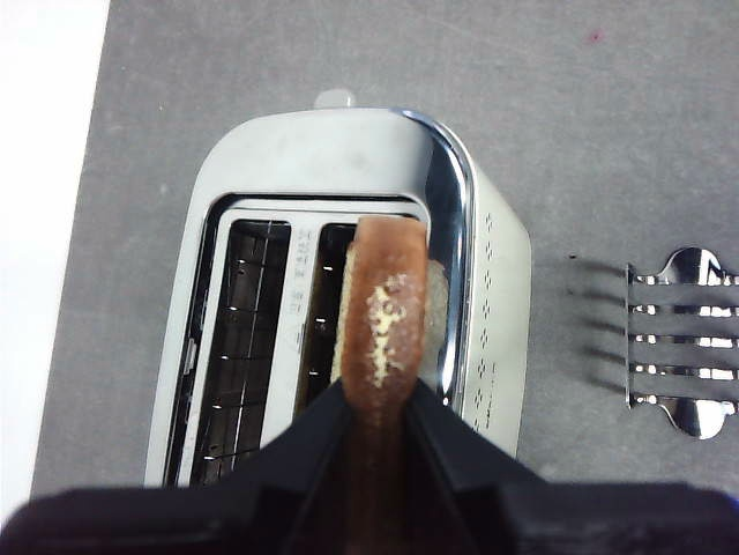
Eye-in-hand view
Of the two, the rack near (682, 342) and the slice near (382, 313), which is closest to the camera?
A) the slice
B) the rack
A
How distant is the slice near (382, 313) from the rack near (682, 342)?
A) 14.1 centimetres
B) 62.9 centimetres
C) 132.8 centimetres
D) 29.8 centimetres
D
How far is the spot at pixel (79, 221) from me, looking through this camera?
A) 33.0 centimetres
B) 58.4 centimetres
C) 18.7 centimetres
B
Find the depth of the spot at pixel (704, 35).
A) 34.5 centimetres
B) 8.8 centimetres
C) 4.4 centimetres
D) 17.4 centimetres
A
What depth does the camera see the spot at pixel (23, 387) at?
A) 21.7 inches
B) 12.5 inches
A
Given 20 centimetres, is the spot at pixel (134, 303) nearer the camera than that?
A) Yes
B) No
B
